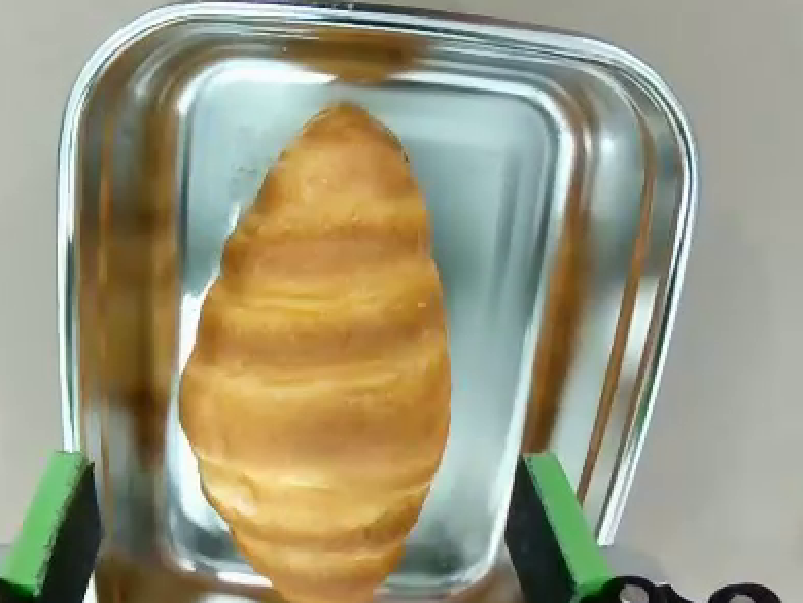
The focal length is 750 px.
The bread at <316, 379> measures 6.2 centimetres across.
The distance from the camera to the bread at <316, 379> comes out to 16.4 centimetres.
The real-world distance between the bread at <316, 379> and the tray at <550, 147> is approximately 8.2 centimetres.
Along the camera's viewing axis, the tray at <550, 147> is 18.2 centimetres out.
